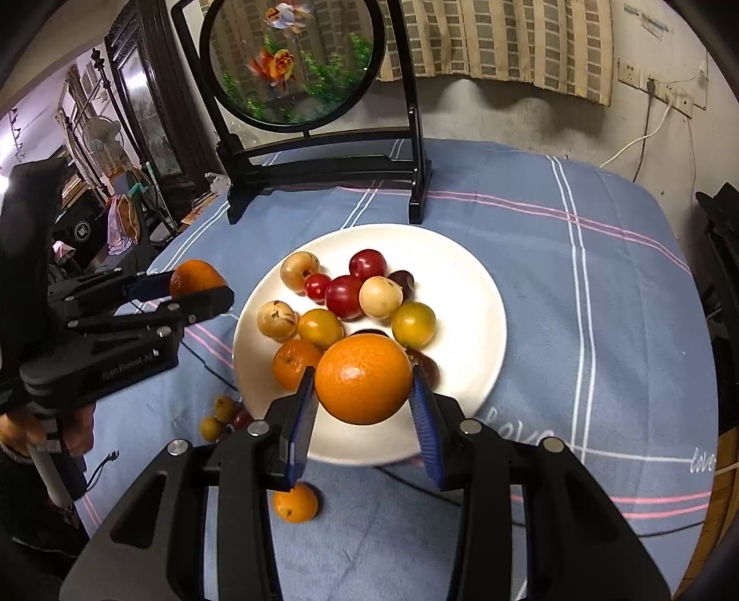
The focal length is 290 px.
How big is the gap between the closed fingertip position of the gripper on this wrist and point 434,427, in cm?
5.6

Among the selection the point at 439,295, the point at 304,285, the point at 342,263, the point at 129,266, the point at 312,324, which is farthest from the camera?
the point at 129,266

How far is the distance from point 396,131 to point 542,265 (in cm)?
25.7

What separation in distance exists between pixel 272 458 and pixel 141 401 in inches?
13.81

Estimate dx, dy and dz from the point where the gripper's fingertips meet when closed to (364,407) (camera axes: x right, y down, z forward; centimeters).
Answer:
(-0.2, 0.1, -3.3)

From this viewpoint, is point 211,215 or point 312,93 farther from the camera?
point 211,215

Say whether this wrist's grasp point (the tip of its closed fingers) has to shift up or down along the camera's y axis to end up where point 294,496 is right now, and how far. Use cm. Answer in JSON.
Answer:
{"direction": "down", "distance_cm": 10.6}

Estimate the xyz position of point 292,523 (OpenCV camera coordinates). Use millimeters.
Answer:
(-61, 185, 178)

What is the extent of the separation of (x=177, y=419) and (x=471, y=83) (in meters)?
1.111

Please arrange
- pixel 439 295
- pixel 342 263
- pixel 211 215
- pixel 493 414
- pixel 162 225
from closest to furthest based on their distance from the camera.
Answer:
pixel 493 414 < pixel 439 295 < pixel 342 263 < pixel 211 215 < pixel 162 225

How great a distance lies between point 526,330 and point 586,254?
0.140 metres

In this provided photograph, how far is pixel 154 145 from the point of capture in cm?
115.4

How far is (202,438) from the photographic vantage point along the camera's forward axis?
9.25 inches

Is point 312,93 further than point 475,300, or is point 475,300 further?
point 312,93

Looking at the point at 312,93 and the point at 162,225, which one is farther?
the point at 162,225

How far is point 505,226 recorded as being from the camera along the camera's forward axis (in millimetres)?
318

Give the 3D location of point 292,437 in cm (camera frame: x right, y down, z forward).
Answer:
(-2.1, 3.9, 7.3)

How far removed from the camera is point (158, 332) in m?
0.103

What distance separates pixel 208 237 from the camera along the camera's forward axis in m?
0.460

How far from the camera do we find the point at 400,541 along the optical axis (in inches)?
6.12

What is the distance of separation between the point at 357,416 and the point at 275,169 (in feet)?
1.591

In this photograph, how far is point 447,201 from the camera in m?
0.377

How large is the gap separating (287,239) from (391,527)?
0.368 meters

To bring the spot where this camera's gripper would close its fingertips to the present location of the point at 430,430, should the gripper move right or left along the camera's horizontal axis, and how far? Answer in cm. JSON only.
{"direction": "right", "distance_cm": 1.8}

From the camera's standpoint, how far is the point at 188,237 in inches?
18.19

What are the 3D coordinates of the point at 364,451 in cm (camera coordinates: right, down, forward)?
(-0.1, 11.0, 18.8)

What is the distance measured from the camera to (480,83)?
0.671 m
